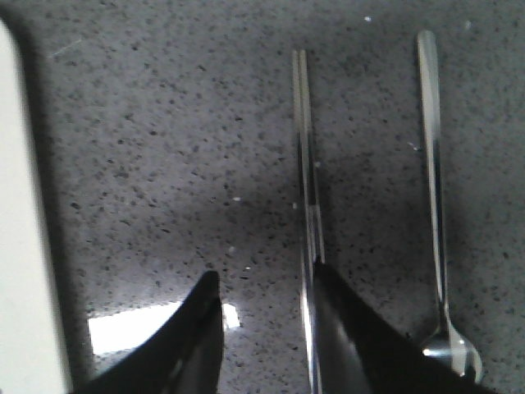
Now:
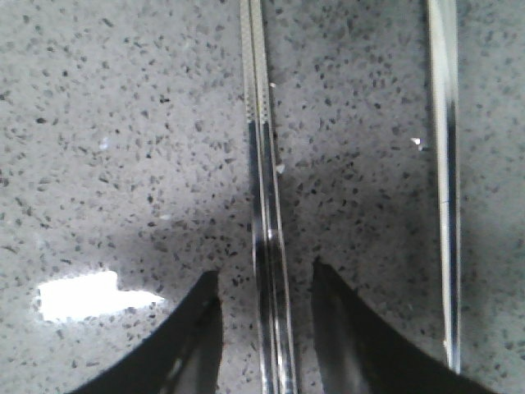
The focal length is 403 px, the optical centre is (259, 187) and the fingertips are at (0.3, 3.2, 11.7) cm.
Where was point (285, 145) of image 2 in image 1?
[320, 148]
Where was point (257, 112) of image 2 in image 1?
[302, 126]
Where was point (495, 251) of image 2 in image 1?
[471, 220]
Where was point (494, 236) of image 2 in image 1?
[469, 210]
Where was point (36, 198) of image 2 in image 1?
[147, 186]
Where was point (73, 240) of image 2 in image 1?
[171, 216]
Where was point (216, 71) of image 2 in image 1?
[274, 99]
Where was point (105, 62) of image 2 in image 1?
[199, 94]
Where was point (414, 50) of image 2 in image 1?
[409, 84]
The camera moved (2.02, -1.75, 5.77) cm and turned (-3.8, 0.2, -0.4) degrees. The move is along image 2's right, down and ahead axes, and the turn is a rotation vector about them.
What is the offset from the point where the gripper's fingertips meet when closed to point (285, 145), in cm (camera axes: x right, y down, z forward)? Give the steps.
In image 1: (320, 148)
Lens distortion: small
With the camera's turn undone = (320, 148) rotated by (3.8, -0.2, 0.4) degrees = (319, 121)
Shift in x = 319 - 285 = 34 px
Pixels from centre = 319 - 259 = 60 px
Depth = (focal length * move right - pixels from centre * move ahead) / shift = (403 * 2.02 - 60 * 5.77) / 34 = (814.06 - 346.2) / 34 = 467.86 / 34 = 13.8 cm
Right of the camera = (x - centre x) * depth / focal length = (285 - 259) * 13.8 / 403 = 0.9 cm
Down from the camera = (y - centre y) * depth / focal length = (145 - 187) * 13.8 / 403 = -1.4 cm
From the fingertips = (right, down, depth) - fingertips = (0.9, -1.4, 13.8) - (0.3, 3.2, 11.7) = (0.6, -4.6, 2.1) cm
Is that point where the fingertips would close? no
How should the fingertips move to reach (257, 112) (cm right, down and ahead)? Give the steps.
In image 1: (302, 126)
Lens distortion: small
With the camera's turn undone = (302, 126) rotated by (3.8, -0.2, 0.4) degrees = (302, 99)
Shift in x = 302 - 257 = 45 px
Pixels from centre = 302 - 259 = 43 px
Depth = (focal length * move right - pixels from centre * move ahead) / shift = (403 * 2.02 - 43 * 5.77) / 45 = (814.06 - 248.11) / 45 = 565.95 / 45 = 12.6 cm
Right of the camera = (x - centre x) * depth / focal length = (257 - 259) * 12.6 / 403 = -0.1 cm
Down from the camera = (y - centre y) * depth / focal length = (112 - 187) * 12.6 / 403 = -2.3 cm
From the fingertips = (right, down, depth) - fingertips = (-0.1, -2.3, 12.6) - (0.3, 3.2, 11.7) = (-0.4, -5.5, 0.9) cm
Is that point where the fingertips would close? no
